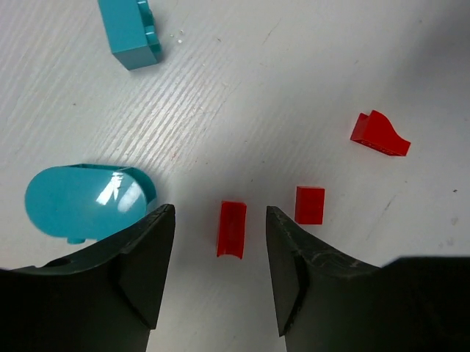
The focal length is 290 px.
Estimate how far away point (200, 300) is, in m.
0.20
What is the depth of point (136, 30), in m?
0.14
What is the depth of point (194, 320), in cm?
19.6
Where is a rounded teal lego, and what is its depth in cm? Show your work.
Location: (81, 202)
Opposite edges: (25, 203), (147, 203)
Size in pixels = 147 − 25 = 122 px
Physical size ≈ 6.3 cm
Distance = focal length × physical size ÷ size in pixels = 290 × 6.3 ÷ 122 = 15.0 cm
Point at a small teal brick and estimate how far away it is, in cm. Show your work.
Location: (128, 18)
Opposite edges: (107, 37), (154, 25)
Size in pixels = √((154 − 107)² + (37 − 25)²) = 49 px
Physical size ≈ 2.5 cm
Distance = focal length × physical size ÷ size in pixels = 290 × 2.5 ÷ 49 = 14.8 cm
